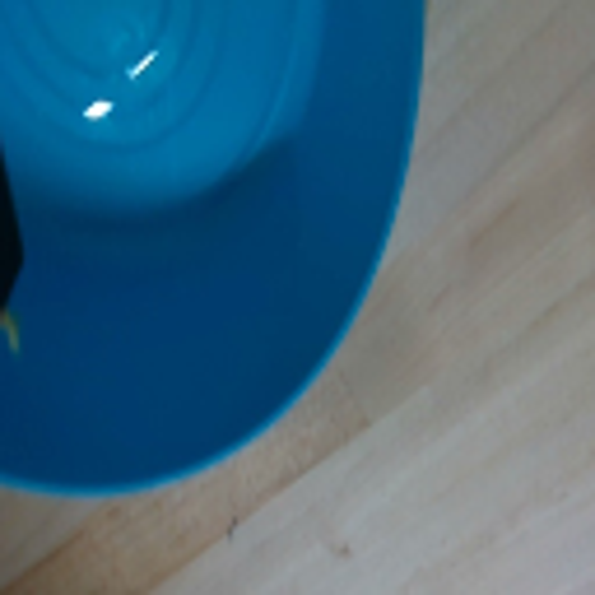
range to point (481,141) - 5.7 inches
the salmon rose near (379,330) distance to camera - salmon rose not visible
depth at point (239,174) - 5.7 inches
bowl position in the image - (197,234)
